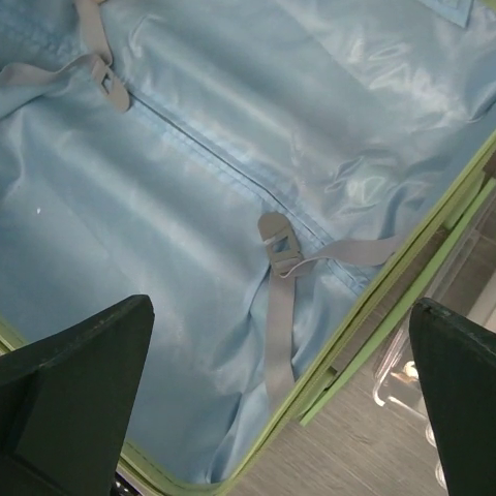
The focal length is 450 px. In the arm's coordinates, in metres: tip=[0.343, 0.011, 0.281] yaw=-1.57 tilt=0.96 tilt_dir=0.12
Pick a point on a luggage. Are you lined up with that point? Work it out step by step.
Luggage: at (210, 155)
Going straight down, the gripper lands at: (325, 297)
Gap right in the image ≈ -0.114 m
Gap up in the image ≈ 0.136 m
Image right, in the arm's axes = (cos(yaw), sin(yaw)) = (cos(-1.57), sin(-1.57)) = (0.001, -1.000)
Image up, in the arm's axes = (-sin(yaw), cos(yaw)) = (1.000, 0.001)
Move = gap right · image right + gap up · image up = -0.114 · (0.001, -1.000) + 0.136 · (1.000, 0.001) = (0.136, 0.114) m
Target = tip + move = (0.343, 0.011) + (0.136, 0.114) = (0.479, 0.125) m
Length of the move = √(0.136² + 0.114²) = 0.177 m
Lined up (within 0.02 m)? 0.177 ≥ 0.02, so no
